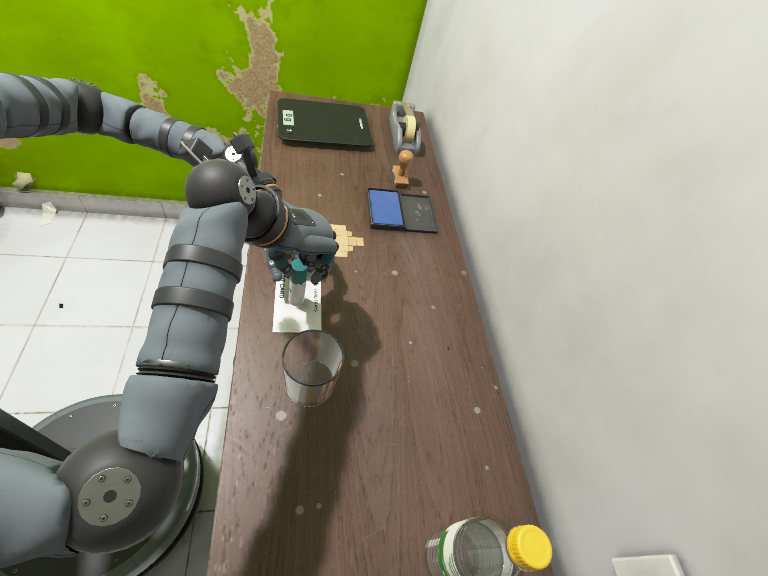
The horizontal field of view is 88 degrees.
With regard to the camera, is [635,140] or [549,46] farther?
[549,46]

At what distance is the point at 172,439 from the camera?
0.287 metres

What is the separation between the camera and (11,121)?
47.8 cm

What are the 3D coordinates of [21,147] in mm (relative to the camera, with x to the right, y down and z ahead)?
(-1292, -501, 1409)

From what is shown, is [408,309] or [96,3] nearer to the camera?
[408,309]

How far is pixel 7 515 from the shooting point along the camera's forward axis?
0.236 m

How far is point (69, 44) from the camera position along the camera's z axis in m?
1.166

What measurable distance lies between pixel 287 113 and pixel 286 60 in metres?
0.453

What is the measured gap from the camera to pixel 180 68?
1250mm

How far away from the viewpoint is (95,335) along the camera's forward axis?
4.453 feet

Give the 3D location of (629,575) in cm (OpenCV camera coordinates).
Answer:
(25.0, 29.2, 40.2)

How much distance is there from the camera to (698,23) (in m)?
0.363

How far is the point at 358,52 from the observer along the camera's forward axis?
4.147 feet

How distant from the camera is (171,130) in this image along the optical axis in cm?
63.3

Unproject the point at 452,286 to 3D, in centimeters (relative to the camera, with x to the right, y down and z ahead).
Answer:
(13.1, -0.3, 75.4)

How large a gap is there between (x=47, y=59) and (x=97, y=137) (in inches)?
10.41

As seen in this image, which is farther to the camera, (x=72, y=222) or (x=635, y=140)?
(x=72, y=222)

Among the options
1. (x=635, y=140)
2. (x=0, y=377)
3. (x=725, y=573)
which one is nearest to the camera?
(x=725, y=573)

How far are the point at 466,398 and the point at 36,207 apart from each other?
1887mm

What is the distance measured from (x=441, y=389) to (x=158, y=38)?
4.277 feet

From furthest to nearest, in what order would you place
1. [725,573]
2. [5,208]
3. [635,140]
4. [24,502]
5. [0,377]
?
[5,208]
[0,377]
[635,140]
[725,573]
[24,502]

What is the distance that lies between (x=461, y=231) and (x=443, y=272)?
0.142m

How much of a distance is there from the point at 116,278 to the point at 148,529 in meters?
1.506
